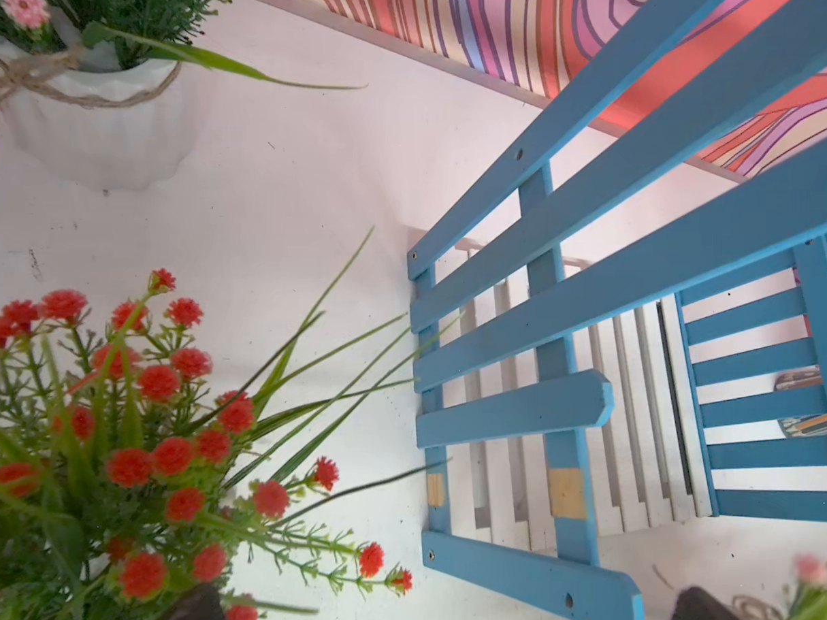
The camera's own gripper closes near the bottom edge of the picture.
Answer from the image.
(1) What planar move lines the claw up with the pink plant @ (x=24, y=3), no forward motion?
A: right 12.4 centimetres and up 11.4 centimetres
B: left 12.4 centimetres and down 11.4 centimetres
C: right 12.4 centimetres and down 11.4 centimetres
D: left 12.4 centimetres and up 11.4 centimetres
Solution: D: left 12.4 centimetres and up 11.4 centimetres
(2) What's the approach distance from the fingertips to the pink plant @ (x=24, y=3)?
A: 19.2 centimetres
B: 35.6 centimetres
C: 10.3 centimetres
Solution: C: 10.3 centimetres
